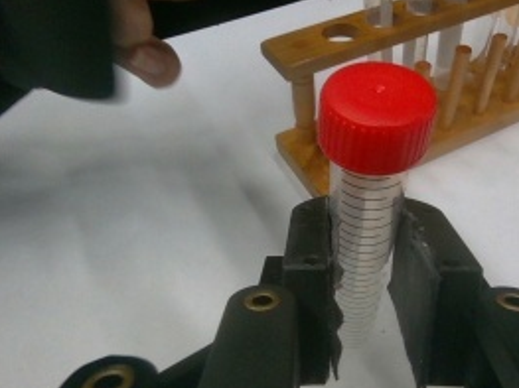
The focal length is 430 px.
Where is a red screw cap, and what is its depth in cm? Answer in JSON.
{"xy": [377, 101], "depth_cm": 6.1}
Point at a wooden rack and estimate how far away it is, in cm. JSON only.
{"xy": [480, 103], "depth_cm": 29.9}
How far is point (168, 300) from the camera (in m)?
0.234
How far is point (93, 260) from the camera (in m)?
0.254
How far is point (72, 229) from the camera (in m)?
0.271
